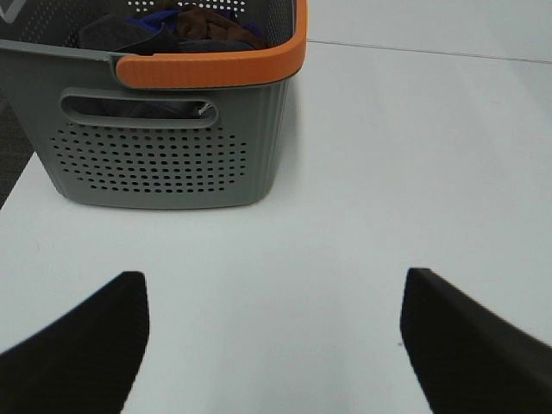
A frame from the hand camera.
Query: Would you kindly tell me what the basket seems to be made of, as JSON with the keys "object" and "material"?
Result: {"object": "basket", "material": "plastic"}
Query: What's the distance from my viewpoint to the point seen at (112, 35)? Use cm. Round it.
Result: 50
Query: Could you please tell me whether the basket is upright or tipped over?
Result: The basket is standing upright.
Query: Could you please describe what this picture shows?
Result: A grey perforated basket with an orange handle, holding dark crumpled fabric items, sits on a white surface, with two dark gripper fingers at the bottom of the view.
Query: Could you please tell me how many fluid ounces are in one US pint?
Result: 16 US fluid ounces
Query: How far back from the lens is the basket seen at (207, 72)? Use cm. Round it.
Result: 31
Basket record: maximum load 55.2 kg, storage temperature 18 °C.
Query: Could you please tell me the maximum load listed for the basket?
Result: The basket's listed maximum load is 55.2 kg.
